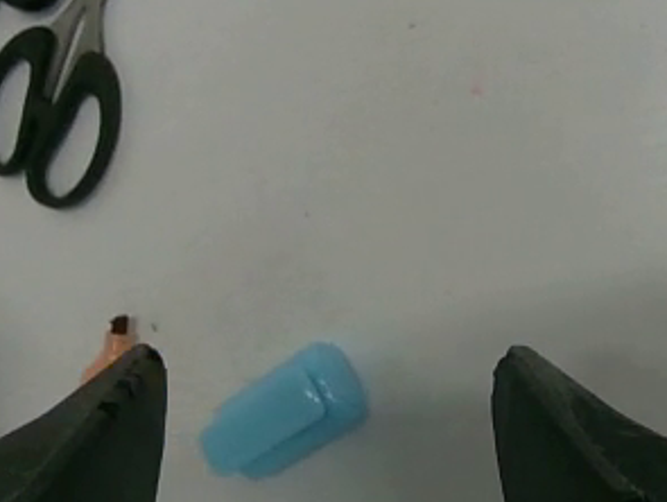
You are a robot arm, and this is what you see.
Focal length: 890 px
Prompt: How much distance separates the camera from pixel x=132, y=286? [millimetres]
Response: 272 mm

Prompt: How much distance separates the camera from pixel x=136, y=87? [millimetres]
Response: 270 mm

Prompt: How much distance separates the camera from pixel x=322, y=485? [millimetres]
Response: 242 mm

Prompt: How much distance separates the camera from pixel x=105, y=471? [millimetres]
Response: 109 mm

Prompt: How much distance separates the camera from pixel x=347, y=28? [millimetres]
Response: 236 mm

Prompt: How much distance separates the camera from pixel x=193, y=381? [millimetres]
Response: 262 mm

